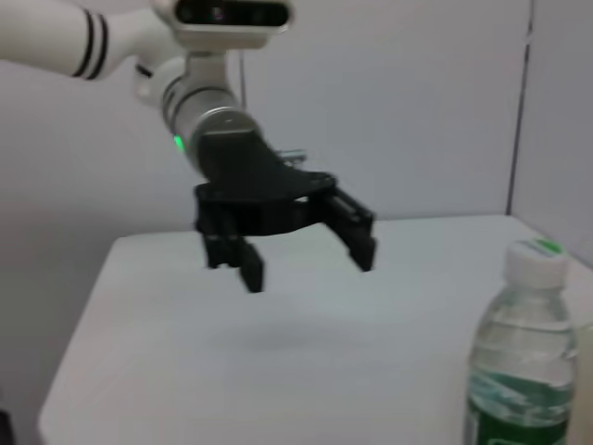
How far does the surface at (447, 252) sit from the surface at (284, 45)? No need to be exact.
Approximately 352 millimeters
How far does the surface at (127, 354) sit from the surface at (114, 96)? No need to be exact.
Approximately 386 millimeters
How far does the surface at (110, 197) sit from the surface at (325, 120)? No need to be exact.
Approximately 327 millimeters
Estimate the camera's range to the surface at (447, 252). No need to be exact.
Approximately 742 millimeters
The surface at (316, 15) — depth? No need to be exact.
Approximately 751 millimeters
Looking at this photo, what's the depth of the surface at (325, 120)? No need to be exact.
Approximately 806 millimeters
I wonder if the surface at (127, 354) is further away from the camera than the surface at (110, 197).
Nope
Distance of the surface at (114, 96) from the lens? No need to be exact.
Approximately 758 millimeters
